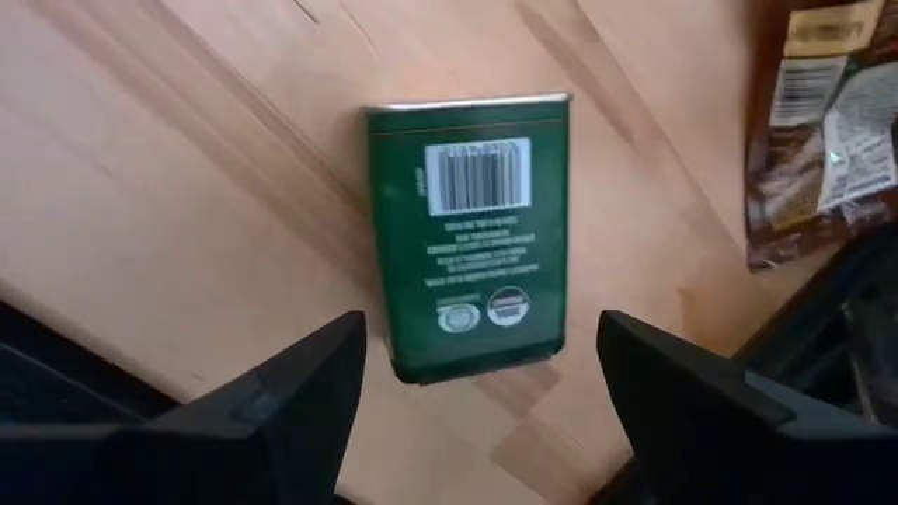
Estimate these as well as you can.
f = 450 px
- Should the arm shift up or down, in the image from its camera, to be aimed at the dark green box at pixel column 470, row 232?
(a) down (b) up
- (b) up
- In gripper-forward terms, how far away is the dark green box from the tips?
(a) 1.1 cm (b) 2.5 cm
- (b) 2.5 cm
- Left/right offset of the brown packet with respect to the end effector?
(a) 13.2 cm to the right (b) 13.2 cm to the left
- (a) 13.2 cm to the right
- Tell me how far into the scene the brown packet sits, measured from the camera.
(a) 34.7 cm (b) 4.0 cm (c) 8.2 cm (d) 16.9 cm
- (d) 16.9 cm
